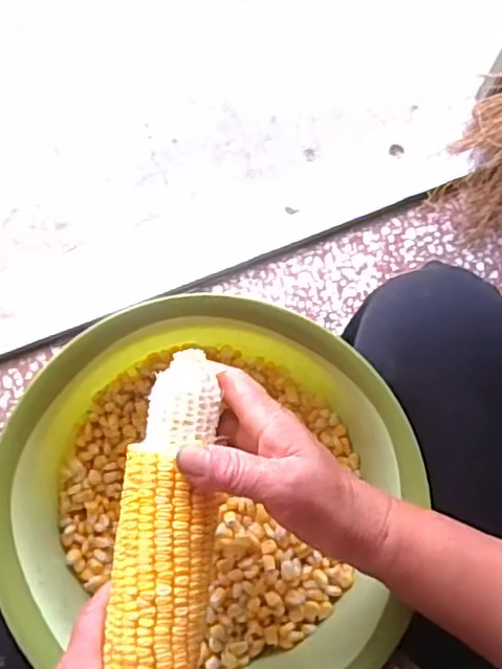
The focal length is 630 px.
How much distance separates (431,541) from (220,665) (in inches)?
7.55

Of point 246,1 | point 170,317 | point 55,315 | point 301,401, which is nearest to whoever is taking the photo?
point 170,317

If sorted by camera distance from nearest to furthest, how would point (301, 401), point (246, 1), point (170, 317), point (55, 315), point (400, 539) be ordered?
point (400, 539) → point (170, 317) → point (301, 401) → point (55, 315) → point (246, 1)

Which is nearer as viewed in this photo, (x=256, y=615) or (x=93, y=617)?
(x=93, y=617)

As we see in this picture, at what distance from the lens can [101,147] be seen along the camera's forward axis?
961mm

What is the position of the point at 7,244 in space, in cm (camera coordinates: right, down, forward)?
(-35.7, -13.2, 92.1)

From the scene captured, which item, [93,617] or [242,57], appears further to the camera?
[242,57]

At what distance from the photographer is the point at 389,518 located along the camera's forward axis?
13.12 inches

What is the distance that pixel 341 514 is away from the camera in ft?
1.05

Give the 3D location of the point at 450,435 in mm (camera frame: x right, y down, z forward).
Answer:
(120, 61, 377)

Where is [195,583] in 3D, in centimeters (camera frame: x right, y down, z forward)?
(-2.9, 13.1, 32.7)

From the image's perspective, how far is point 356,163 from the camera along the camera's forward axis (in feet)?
3.09

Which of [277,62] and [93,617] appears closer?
[93,617]

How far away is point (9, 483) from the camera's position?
15.23 inches

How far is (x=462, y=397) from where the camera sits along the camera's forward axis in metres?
0.38

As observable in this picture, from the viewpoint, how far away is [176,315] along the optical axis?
0.40 metres

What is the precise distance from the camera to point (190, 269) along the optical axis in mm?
890

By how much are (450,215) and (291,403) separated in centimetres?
55.0

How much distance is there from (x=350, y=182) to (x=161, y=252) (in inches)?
11.61

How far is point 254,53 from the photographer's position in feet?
3.40

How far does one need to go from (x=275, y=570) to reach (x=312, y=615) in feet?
0.14

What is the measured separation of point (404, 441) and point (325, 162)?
64.1 cm

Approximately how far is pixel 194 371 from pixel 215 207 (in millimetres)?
610
